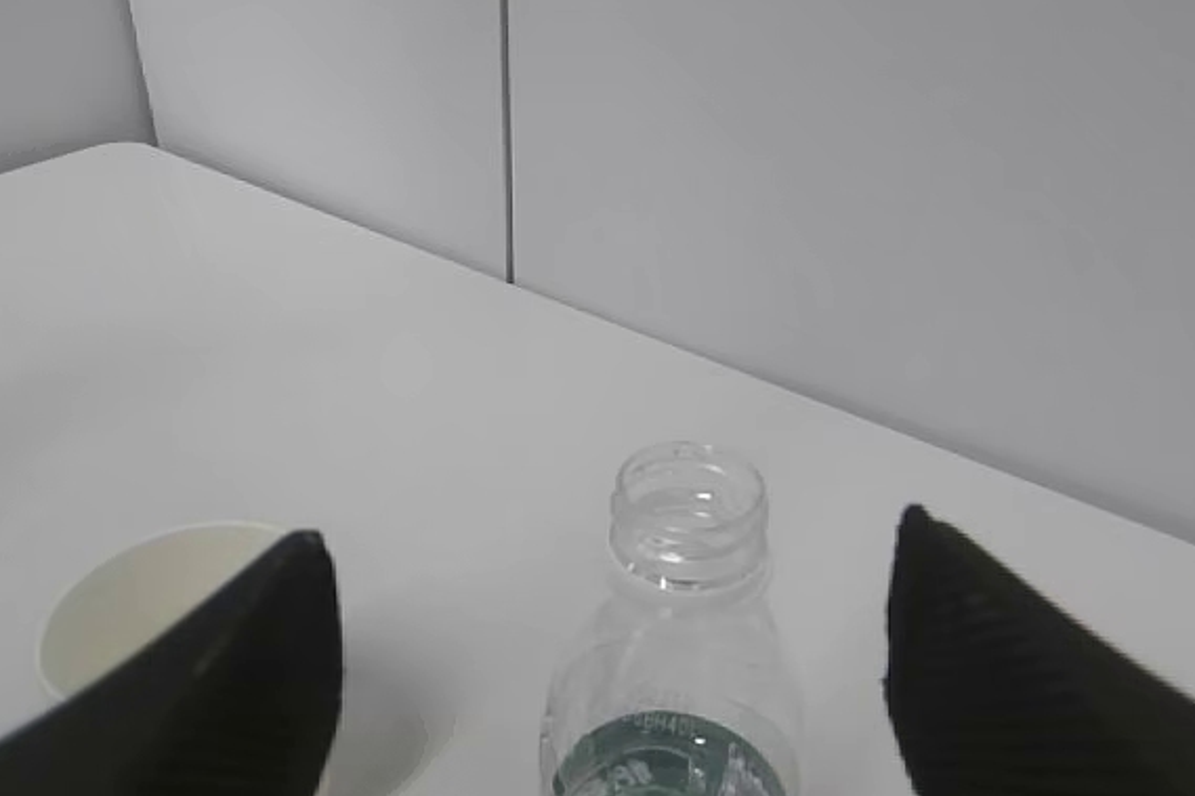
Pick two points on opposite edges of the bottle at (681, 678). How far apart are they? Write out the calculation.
Actual span ≈ 5.1 cm
Edge pixels: (555, 678), (790, 678)
Span in the image = 790 − 555 = 235 px
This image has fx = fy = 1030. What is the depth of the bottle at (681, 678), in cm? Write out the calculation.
Distance = focal length × actual span ÷ span in the image = 1030 × 5.1 ÷ 235 = 22.4 cm
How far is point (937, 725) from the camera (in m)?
0.106
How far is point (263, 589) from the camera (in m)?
0.100
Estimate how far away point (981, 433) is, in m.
0.496
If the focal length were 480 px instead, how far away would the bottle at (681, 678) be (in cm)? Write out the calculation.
Distance = focal length × actual span ÷ span in the image = 480 × 5.1 ÷ 235 = 10.4 cm
